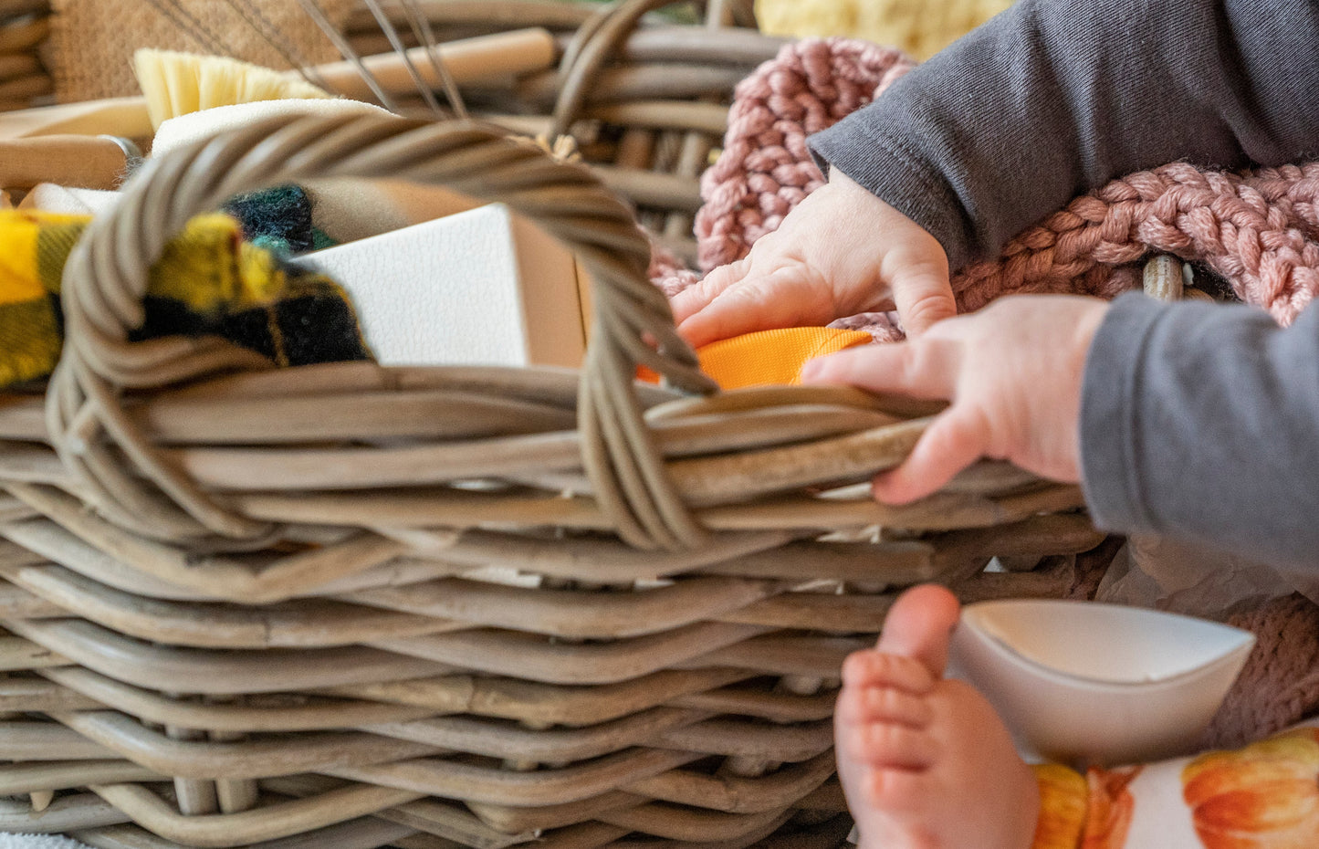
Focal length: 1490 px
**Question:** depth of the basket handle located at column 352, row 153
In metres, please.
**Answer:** Somewhere near 0.354 metres.

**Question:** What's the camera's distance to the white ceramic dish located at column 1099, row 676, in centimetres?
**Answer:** Around 42.1 centimetres.

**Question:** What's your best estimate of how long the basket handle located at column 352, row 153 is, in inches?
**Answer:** 5.7 inches, roughly.

